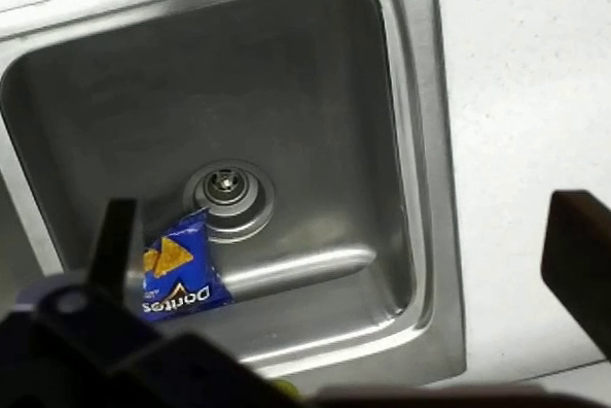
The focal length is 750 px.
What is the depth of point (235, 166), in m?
0.854
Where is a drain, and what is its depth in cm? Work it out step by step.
Position in the image: (229, 187)
Endpoints: (208, 214), (265, 176)
Apparent size = √((265 − 208)² + (214 − 176)²) = 69 px
Physical size ≈ 8.1 cm
Depth = focal length × physical size ÷ apparent size = 750 × 8.1 ÷ 69 = 88.0 cm
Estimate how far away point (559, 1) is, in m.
0.661
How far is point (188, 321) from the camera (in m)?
0.885
